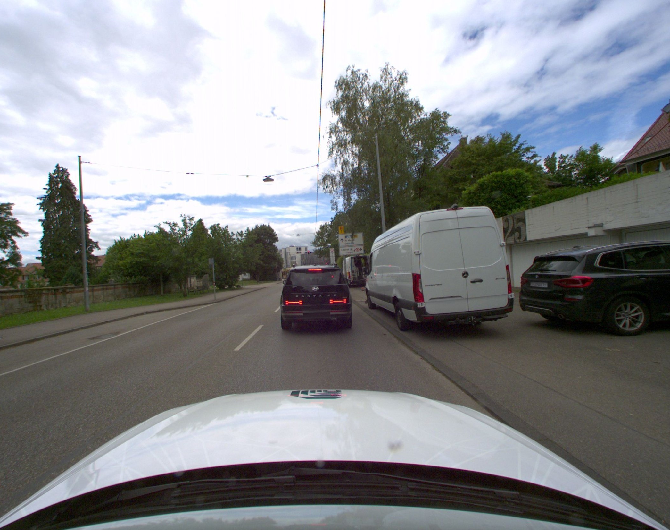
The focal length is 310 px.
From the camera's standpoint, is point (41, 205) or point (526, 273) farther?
point (41, 205)

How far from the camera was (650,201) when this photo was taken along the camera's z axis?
9263 millimetres

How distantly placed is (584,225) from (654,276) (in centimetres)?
619

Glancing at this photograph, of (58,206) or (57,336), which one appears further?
(58,206)

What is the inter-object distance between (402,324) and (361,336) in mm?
979

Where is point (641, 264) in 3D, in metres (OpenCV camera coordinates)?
(5.52, 0.00, 6.12)

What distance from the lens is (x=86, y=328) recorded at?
10913 mm

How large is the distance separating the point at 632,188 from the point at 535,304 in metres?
6.07

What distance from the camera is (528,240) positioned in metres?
14.2

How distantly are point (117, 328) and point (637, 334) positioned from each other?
14000mm

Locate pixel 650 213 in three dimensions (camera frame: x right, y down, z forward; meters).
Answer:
(8.58, -1.37, 9.25)

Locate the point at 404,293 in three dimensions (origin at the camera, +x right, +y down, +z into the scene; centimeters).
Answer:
(151, 63, 710)

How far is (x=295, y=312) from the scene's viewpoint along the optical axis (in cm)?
748

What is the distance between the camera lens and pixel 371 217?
912 inches

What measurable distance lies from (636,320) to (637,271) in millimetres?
862

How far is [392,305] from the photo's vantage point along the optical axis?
8.26m

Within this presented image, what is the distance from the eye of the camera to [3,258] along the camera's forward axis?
41.5m

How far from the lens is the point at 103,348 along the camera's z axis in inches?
277

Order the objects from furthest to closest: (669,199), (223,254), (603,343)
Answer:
(223,254) > (669,199) > (603,343)

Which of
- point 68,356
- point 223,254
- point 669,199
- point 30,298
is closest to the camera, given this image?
point 68,356

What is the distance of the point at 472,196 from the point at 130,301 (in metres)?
23.9

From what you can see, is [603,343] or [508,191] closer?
[603,343]

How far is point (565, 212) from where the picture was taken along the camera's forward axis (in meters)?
12.1
